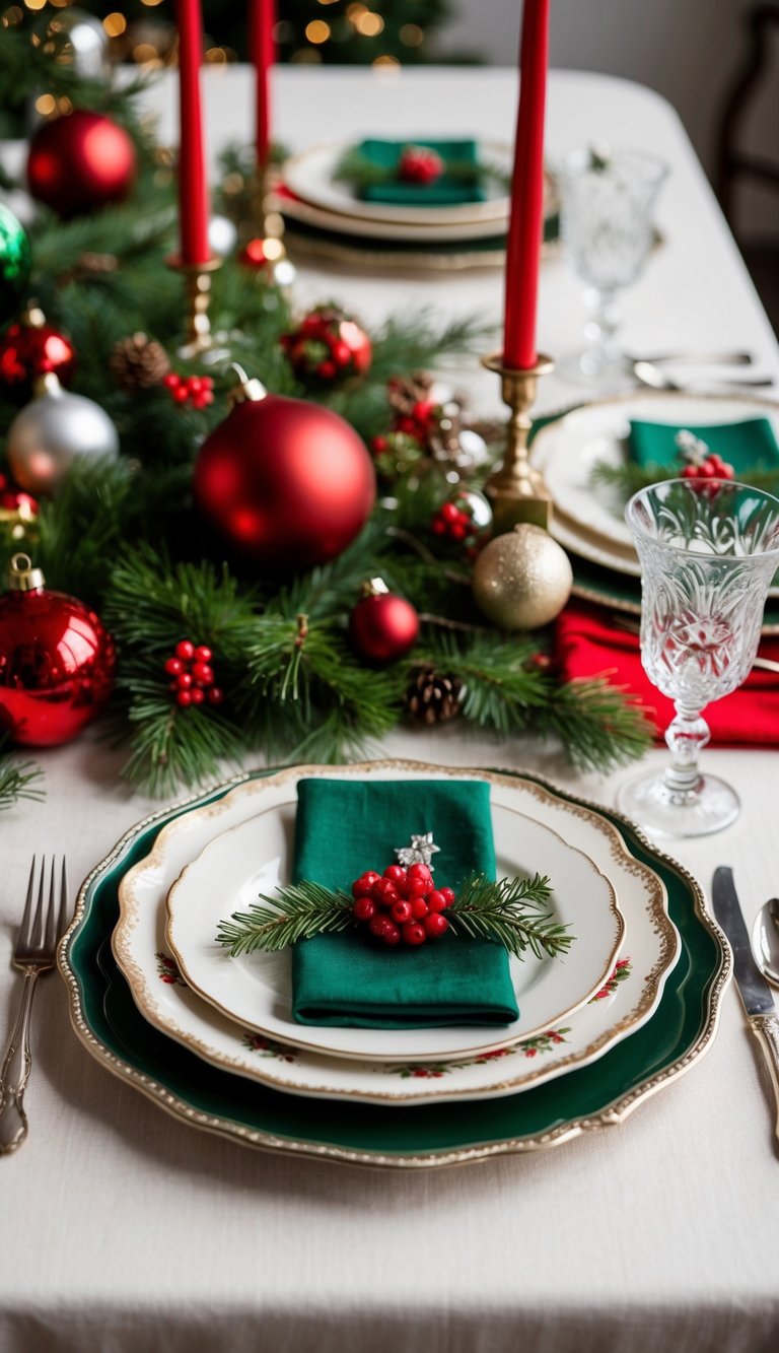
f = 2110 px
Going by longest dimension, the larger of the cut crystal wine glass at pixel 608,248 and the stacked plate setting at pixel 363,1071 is the stacked plate setting.
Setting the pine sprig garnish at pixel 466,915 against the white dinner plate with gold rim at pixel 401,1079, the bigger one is the white dinner plate with gold rim.
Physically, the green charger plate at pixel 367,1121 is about 29.7 centimeters in length.
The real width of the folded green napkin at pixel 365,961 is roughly 10.4 centimeters.
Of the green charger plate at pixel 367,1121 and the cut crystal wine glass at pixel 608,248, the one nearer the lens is the green charger plate.
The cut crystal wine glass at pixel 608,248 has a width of 6.9 centimeters.
